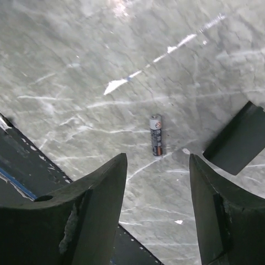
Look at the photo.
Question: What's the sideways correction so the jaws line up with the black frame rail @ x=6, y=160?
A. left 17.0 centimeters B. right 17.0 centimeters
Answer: A.

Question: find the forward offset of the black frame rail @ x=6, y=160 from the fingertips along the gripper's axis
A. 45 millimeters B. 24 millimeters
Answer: A.

